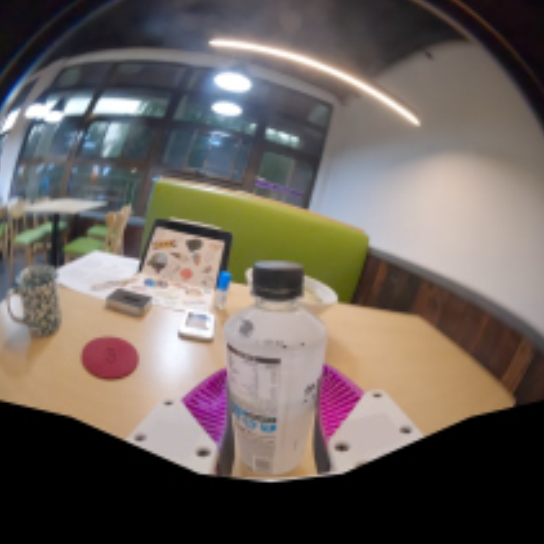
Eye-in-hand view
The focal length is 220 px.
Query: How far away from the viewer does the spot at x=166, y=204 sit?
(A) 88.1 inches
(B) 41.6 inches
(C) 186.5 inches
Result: (B)
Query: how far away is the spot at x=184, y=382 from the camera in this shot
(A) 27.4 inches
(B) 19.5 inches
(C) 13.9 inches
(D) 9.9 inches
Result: (D)
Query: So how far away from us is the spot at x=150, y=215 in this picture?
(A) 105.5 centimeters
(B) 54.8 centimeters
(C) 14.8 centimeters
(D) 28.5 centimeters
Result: (A)
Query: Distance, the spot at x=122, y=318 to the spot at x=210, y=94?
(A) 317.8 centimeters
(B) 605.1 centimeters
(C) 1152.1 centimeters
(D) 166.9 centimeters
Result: (A)
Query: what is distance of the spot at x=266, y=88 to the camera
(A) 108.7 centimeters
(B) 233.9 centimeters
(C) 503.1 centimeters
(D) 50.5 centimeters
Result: (B)
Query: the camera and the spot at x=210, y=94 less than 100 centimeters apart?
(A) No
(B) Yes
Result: (A)
